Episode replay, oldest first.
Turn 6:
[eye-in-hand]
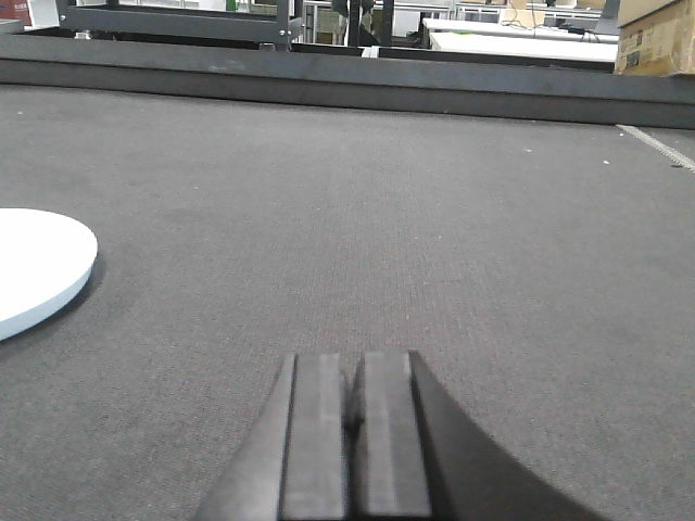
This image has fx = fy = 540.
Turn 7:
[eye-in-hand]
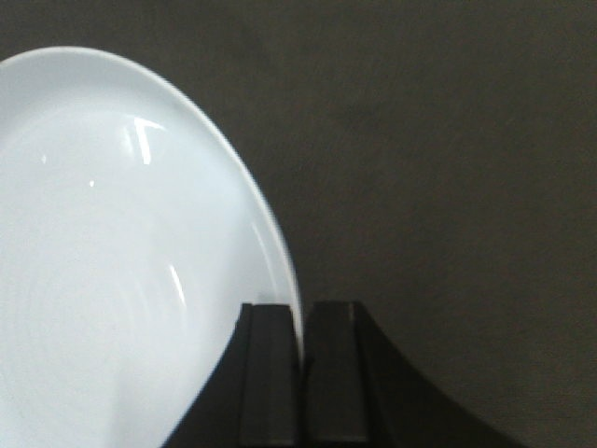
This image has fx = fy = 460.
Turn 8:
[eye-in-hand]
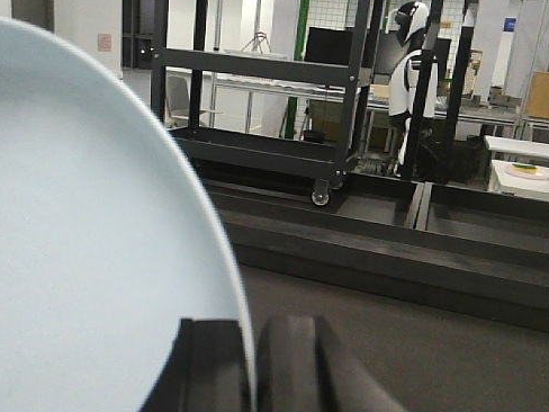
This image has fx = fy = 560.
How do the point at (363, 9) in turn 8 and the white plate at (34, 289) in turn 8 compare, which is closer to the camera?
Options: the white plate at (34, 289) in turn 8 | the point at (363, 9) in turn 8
the white plate at (34, 289) in turn 8

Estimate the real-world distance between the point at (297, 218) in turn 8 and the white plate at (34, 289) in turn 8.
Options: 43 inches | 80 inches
43 inches

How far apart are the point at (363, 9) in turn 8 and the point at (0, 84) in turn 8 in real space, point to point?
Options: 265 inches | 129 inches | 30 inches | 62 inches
62 inches

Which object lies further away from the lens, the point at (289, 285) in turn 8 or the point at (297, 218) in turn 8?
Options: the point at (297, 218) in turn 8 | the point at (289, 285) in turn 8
the point at (297, 218) in turn 8

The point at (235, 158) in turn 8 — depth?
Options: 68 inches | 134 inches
68 inches

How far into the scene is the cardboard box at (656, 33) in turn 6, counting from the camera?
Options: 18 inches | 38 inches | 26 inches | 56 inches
38 inches

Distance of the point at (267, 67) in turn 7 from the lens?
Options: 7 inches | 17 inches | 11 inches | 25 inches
17 inches

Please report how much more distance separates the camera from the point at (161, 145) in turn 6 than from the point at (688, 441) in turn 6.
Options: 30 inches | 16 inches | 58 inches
16 inches

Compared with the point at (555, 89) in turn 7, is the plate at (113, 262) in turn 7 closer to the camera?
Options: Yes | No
Yes

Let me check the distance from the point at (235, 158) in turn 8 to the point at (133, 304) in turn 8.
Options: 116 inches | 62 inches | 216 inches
62 inches

